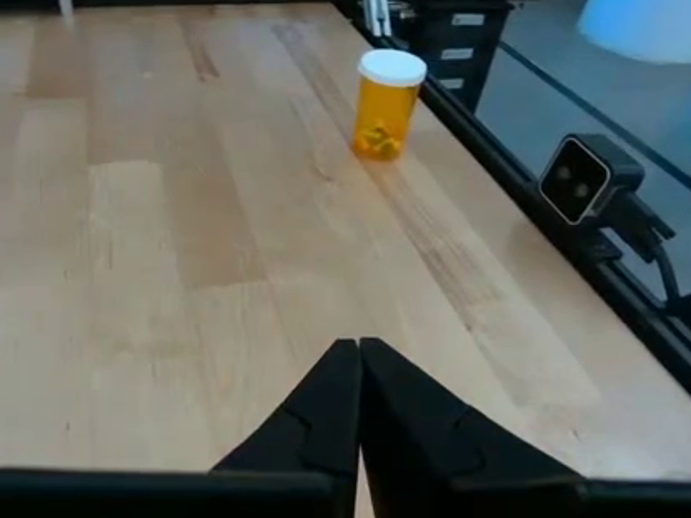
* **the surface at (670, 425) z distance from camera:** 268 millimetres
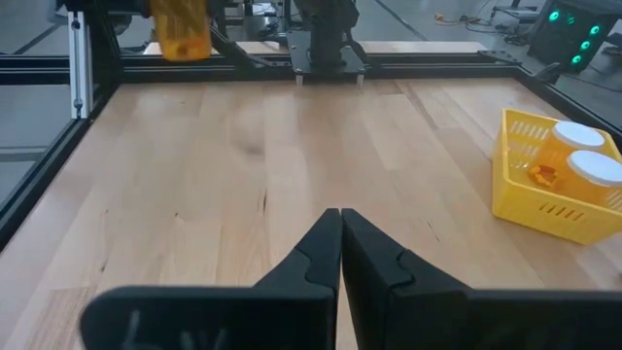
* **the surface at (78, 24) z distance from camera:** 428 millimetres
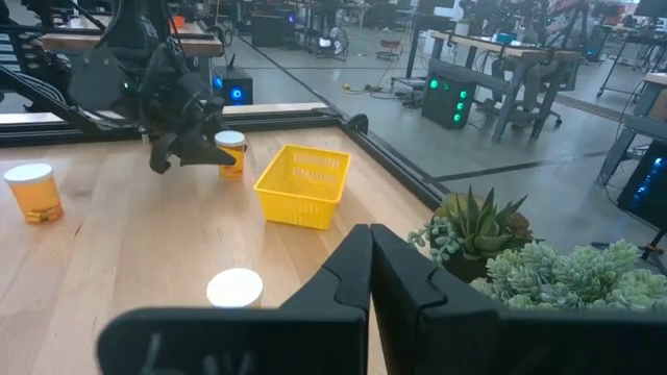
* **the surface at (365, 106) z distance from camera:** 4107 millimetres
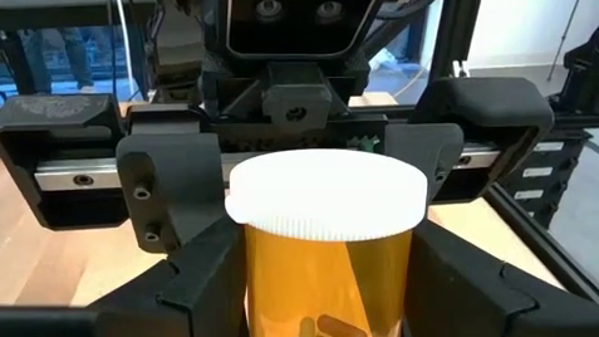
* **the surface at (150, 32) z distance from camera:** 469 millimetres
